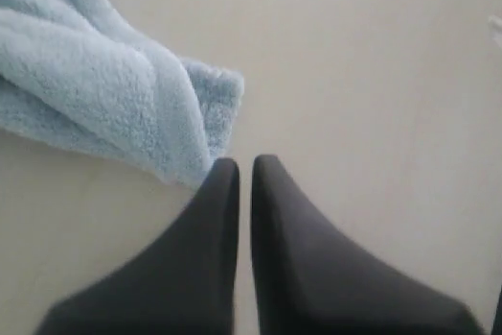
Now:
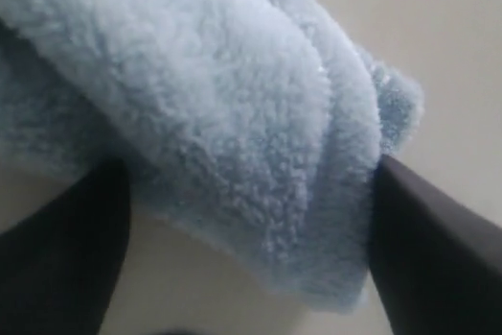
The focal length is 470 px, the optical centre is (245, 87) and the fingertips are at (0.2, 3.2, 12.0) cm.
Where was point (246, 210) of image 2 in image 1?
[118, 127]
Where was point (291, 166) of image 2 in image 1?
[135, 103]
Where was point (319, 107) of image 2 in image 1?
[145, 75]
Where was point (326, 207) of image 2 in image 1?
[167, 122]
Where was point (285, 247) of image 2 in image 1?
[151, 144]
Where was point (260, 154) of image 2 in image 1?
[114, 99]
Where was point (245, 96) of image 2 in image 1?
[99, 76]
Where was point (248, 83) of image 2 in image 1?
[99, 70]
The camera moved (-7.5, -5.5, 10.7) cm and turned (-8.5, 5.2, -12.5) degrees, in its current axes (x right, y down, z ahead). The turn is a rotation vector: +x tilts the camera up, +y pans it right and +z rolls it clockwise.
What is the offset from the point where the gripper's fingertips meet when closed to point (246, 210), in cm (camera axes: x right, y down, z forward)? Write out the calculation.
Match in image 1: (118, 127)
Lens distortion: small
Corrected for the turn = (118, 127) rotated by (8.5, -5.2, 12.5) degrees = (73, 24)
Disparity in y = 24 - 210 = -186 px
Pixels from centre = 24 - 87 = -63 px
Depth = (focal length · move down - pixels from centre · move ahead) / disparity = (470 · (-5.5) - (-63) · 10.7) / (-186) = (-2585 - (-674.1)) / (-186) = -1910.9 / (-186) = 10.3 cm
Right of the camera = (x - centre x) · depth / focal length = (246 - 245) · 10.3 / 470 = 0.0 cm
Down from the camera = (y - centre y) · depth / focal length = (210 - 87) · 10.3 / 470 = 2.7 cm
From the fingertips = (right, down, depth) - fingertips = (0.0, 2.7, 10.3) - (0.2, 3.2, 12.0) = (-0.2, -0.5, -1.7) cm
Between the fingers? maybe
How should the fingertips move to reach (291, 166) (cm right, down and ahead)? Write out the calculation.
Match in image 1: (135, 103)
Lens distortion: small
Corrected for the turn = (135, 103) rotated by (8.5, -5.2, 12.5) degrees = (95, 3)
Disparity in x = 95 - 291 = -196 px
Pixels from centre = 95 - 245 = -150 px
Depth = (focal length · move right - pixels from centre · move ahead) / disparity = (470 · (-7.5) - (-150) · 10.7) / (-196) = (-3525 - (-1605)) / (-196) = -1920 / (-196) = 9.8 cm
Right of the camera = (x - centre x) · depth / focal length = (291 - 245) · 9.8 / 470 = 1.0 cm
Down from the camera = (y - centre y) · depth / focal length = (166 - 87) · 9.8 / 470 = 1.6 cm
From the fingertips = (right, down, depth) - fingertips = (1.0, 1.6, 9.8) - (0.2, 3.2, 12.0) = (0.8, -1.6, -2.2) cm
Between the fingers? no
